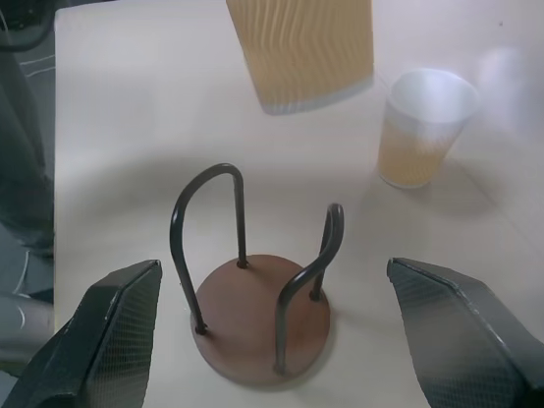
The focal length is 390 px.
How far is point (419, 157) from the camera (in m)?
0.329
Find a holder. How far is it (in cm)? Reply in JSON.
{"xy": [248, 299], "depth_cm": 29.0}
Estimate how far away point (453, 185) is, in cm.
36.2
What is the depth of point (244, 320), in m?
0.281
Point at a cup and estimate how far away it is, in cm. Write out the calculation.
Location: (430, 105)
Opposite edges: (386, 104), (449, 147)
Apparent size = √((449 - 386)² + (147 - 104)²) = 76 px
Physical size ≈ 6.4 cm
Distance from the camera = focal length · physical size / apparent size = 390 · 6.4 / 76 = 32.8 cm
